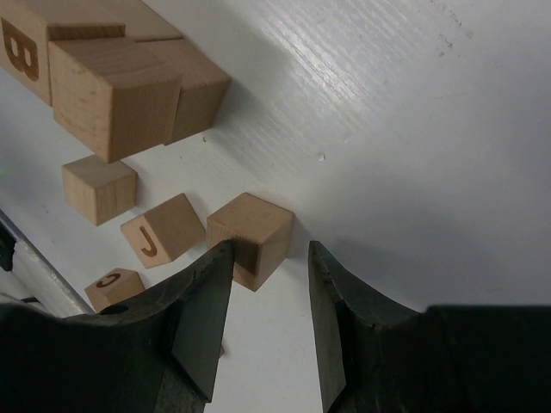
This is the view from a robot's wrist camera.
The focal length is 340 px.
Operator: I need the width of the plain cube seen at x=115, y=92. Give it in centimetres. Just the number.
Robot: 4.2
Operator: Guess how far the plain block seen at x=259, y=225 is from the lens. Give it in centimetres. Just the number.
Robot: 14.9
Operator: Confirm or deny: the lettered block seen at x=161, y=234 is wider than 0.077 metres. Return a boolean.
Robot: false
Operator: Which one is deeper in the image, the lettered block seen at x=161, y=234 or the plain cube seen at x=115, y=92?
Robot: lettered block
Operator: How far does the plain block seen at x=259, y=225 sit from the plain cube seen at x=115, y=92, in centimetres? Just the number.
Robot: 7.6
